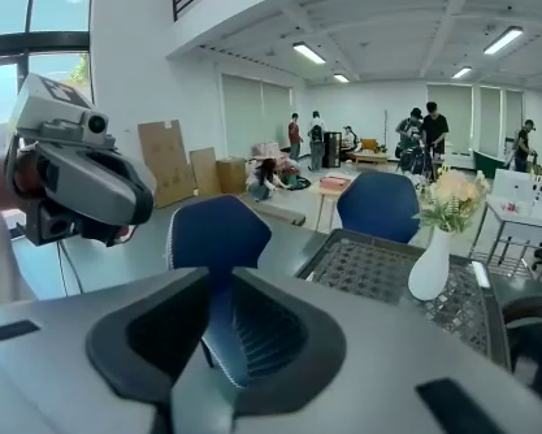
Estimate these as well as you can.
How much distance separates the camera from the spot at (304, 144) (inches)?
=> 244.5 inches
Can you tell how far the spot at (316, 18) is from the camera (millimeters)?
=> 2004 millimeters
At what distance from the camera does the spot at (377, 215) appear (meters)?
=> 1.041 meters
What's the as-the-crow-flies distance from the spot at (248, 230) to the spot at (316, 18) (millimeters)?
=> 3198 millimeters
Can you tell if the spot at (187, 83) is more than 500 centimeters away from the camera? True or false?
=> False
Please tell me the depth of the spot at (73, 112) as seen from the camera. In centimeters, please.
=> 10.4 centimeters
